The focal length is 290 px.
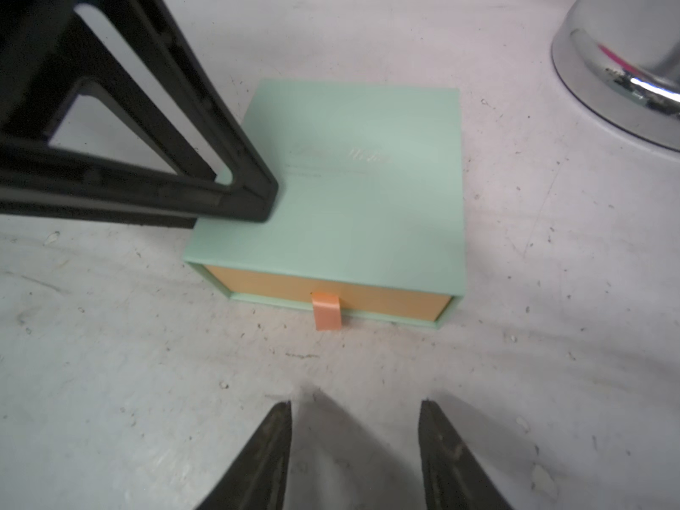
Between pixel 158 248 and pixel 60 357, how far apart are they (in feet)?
0.18

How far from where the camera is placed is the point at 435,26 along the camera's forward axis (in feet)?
0.73

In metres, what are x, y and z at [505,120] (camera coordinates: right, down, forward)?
(0.100, -0.076, 0.166)

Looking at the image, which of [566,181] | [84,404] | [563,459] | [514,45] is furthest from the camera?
[514,45]

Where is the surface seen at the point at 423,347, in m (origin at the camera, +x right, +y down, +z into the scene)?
(0.034, 0.034, 0.112)

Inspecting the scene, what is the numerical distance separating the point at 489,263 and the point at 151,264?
0.16 m

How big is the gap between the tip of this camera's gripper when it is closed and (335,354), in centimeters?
2.5

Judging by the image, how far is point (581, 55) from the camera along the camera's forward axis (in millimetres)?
165

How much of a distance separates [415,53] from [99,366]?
9.87 inches

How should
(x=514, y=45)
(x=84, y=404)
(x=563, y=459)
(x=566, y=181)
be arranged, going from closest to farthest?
1. (x=563, y=459)
2. (x=84, y=404)
3. (x=566, y=181)
4. (x=514, y=45)

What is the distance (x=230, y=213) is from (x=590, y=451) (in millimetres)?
141

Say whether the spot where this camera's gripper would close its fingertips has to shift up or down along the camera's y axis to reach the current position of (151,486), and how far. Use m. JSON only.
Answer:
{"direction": "down", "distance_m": 0.023}

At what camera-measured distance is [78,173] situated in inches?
2.65

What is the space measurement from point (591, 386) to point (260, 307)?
0.432 feet

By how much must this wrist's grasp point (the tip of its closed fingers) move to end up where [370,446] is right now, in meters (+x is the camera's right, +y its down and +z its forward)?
(0.004, 0.011, 0.004)

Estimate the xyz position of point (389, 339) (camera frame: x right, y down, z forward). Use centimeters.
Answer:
(2.0, 3.2, 11.5)

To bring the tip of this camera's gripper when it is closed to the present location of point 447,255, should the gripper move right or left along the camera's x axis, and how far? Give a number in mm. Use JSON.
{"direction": "right", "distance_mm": 29}

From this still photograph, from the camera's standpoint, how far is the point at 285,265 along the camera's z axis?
0.10m

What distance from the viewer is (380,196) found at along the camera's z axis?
0.353 ft

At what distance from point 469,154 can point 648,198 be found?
88 mm

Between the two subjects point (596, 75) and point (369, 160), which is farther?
point (596, 75)

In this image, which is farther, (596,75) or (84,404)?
(596,75)

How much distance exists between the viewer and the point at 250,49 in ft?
0.74

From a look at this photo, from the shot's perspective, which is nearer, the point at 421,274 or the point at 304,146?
the point at 421,274

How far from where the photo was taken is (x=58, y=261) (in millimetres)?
149

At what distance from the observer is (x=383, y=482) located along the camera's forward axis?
0.308 feet

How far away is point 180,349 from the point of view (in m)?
0.12
